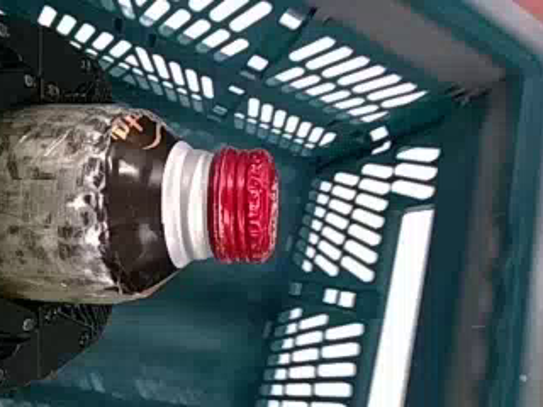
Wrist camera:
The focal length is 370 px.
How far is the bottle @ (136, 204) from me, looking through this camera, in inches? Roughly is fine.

5

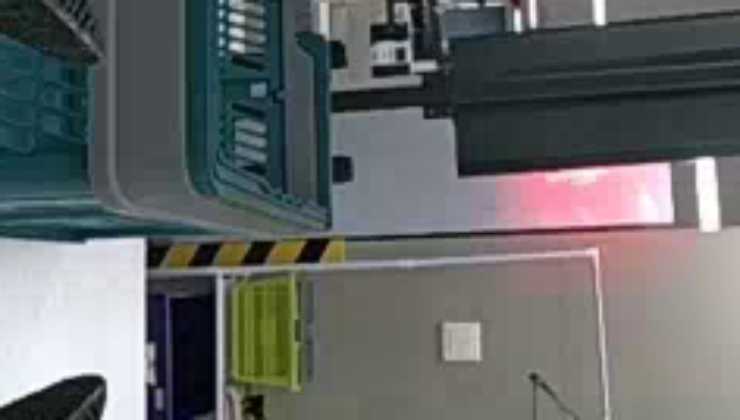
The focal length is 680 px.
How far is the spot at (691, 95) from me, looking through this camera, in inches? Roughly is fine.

61

